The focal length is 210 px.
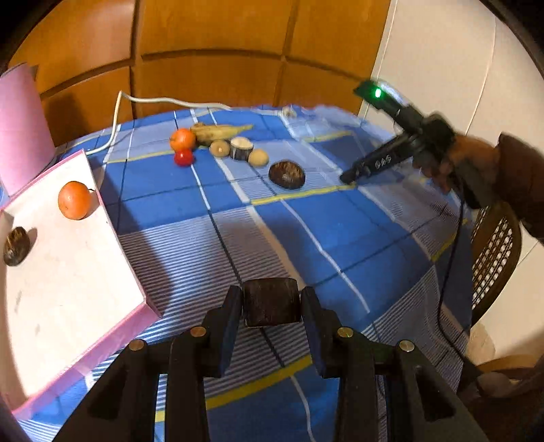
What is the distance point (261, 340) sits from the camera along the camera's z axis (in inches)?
4.75

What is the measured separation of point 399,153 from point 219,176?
0.21m

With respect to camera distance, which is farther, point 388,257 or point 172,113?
point 172,113

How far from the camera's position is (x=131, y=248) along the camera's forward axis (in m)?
0.15

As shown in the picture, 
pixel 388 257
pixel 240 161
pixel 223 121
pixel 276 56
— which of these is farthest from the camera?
pixel 276 56

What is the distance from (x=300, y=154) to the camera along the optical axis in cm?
32.5

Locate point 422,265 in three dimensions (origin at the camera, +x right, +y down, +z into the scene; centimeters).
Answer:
(17.5, 3.3, 19.4)

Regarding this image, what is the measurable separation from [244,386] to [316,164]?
30.7 centimetres

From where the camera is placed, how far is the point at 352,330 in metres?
0.07

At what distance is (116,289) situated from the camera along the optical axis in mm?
122

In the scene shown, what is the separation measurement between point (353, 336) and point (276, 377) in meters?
0.07

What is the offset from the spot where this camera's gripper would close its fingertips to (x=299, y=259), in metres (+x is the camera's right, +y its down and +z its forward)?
(0.024, -0.016, 0.043)

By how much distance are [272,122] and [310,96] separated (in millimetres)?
296

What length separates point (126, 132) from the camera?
307 millimetres

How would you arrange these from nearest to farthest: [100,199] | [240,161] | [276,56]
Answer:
[100,199] < [240,161] < [276,56]

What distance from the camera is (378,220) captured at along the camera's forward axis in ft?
0.77

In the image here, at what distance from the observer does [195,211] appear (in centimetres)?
19.6

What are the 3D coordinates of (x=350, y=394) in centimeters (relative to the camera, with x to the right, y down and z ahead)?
(2.3, 4.5, 4.4)

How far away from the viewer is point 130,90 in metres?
0.31

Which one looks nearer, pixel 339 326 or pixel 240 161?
pixel 339 326

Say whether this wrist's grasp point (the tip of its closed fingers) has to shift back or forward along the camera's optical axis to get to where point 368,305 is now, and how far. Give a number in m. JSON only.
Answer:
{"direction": "forward", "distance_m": 0.020}

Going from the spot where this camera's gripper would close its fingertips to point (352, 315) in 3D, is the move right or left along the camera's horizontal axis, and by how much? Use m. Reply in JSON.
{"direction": "right", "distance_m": 0.063}

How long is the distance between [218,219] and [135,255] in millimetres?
84

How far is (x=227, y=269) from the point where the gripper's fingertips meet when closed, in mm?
42

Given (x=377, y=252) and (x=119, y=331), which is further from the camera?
(x=377, y=252)

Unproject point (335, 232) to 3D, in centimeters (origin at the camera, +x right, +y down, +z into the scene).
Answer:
(6.5, -0.5, 20.5)

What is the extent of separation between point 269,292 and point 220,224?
10.1 cm
